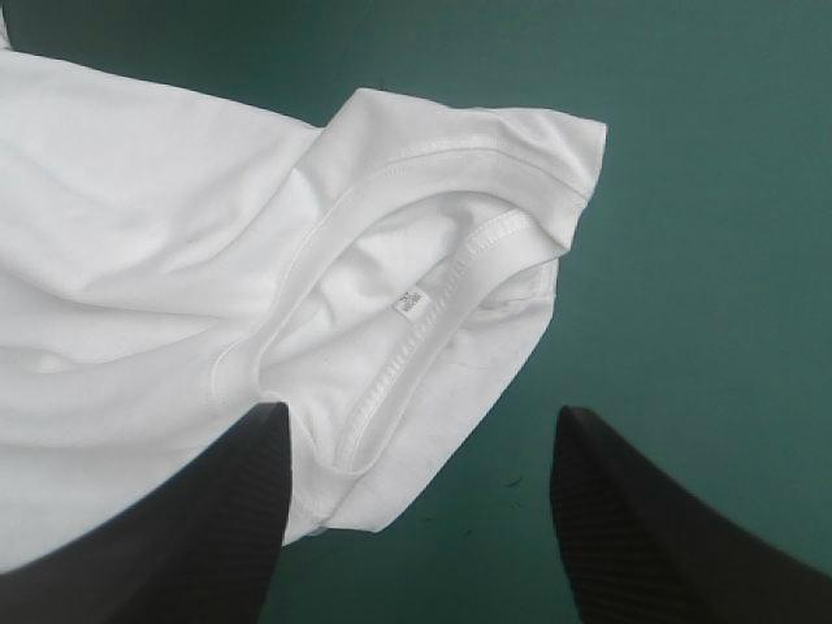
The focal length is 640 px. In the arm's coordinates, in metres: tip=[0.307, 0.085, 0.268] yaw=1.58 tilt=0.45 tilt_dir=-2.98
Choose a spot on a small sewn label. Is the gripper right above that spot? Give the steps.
Small sewn label: at (407, 303)
Going straight down, the gripper lands at: (443, 380)
Gap right in the image ~ -0.018 m
Gap up in the image ~ 0.035 m
Image right, in the arm's axes = (cos(yaw), sin(yaw)) = (cos(1.58), sin(1.58)) = (-0.009, 1.000)
Image up, in the arm's axes = (-sin(yaw), cos(yaw)) = (-1.000, -0.009)
Move = gap right * image right + gap up * image up = -0.018 * (-0.009, 1.000) + 0.035 * (-1.000, -0.009) = (-0.035, -0.018) m
New position = tip + move = (0.307, 0.085) + (-0.035, -0.018) = (0.272, 0.067) m
Length of the move = sqrt((-0.035)**2 + (-0.018)**2) = 0.039 m
Lined up (within 0.02 m)? 0.039 >= 0.02, so no
